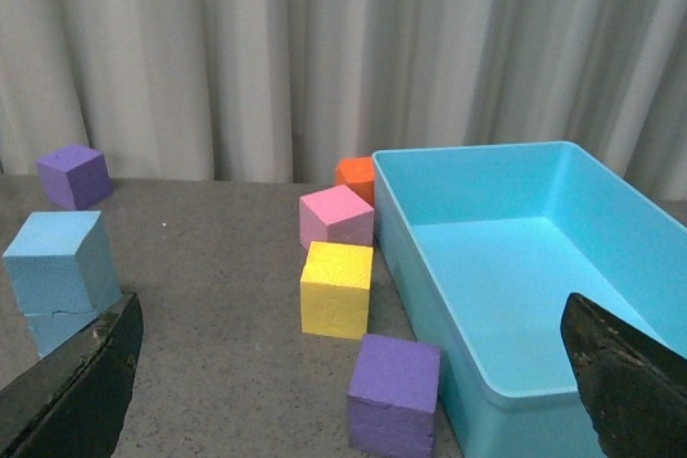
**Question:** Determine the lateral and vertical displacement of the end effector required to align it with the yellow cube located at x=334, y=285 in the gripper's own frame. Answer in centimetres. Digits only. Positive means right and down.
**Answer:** 2.0, 21.5

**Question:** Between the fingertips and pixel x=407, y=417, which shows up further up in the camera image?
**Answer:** The fingertips

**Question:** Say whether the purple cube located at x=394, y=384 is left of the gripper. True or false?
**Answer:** False

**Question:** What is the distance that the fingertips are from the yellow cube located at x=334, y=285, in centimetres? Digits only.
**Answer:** 33.8

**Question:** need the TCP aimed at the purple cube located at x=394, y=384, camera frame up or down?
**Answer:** down

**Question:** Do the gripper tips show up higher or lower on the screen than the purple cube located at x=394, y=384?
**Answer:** Higher

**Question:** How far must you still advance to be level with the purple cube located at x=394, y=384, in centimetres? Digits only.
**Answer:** 16.0

